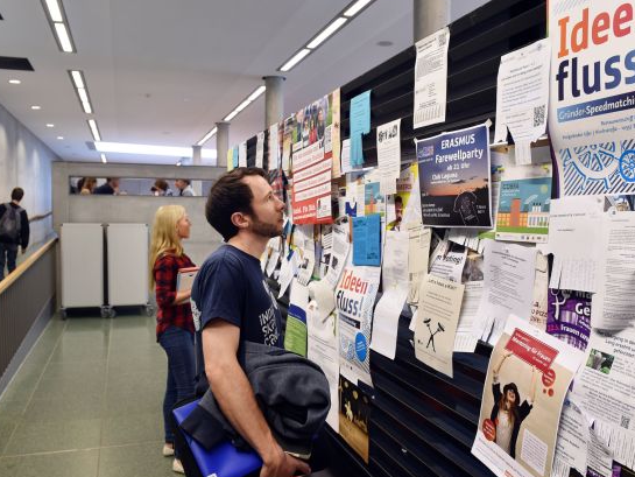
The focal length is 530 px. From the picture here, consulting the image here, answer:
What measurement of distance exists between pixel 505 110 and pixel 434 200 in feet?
0.93

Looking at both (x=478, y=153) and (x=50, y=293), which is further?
(x=50, y=293)

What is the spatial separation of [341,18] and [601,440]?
21.8 feet

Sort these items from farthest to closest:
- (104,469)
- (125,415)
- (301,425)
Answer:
(125,415) → (104,469) → (301,425)

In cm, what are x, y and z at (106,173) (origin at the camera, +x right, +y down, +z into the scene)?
(-306, -95, 775)

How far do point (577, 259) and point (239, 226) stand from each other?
3.39 feet

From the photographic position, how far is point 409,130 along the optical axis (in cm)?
138

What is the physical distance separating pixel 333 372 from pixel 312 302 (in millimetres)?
274

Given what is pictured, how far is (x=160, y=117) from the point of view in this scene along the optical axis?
43.6ft

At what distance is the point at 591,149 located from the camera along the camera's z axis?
85cm

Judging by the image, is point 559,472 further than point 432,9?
No

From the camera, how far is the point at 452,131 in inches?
46.5

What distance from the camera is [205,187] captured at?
34.3 feet

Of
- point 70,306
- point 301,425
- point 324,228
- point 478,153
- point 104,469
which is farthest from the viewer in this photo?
point 70,306

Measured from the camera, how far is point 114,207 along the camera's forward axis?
794cm

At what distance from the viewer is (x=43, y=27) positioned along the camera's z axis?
6.95 m

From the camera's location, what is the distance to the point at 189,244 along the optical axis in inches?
333

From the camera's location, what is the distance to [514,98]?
3.26 feet

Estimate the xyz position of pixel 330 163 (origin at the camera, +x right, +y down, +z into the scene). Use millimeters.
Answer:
(44, -256, 1822)

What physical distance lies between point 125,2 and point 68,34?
60.0 inches

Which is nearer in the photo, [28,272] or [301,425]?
[301,425]

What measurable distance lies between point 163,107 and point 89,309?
19.4 feet

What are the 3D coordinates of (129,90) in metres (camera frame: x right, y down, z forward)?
(-3.65, -2.88, 10.40)
